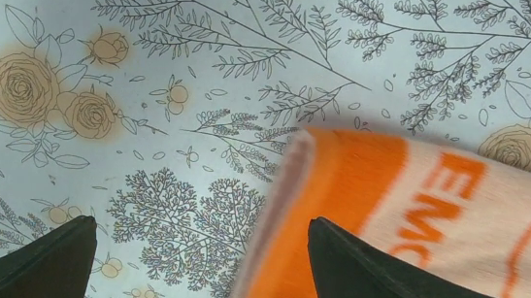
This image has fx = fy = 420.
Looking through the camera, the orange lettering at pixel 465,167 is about 224 millimeters away.
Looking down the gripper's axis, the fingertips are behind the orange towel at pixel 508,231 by 44 millimeters.
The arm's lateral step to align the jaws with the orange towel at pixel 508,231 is 171 millimeters right.
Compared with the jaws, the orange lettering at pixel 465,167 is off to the right.
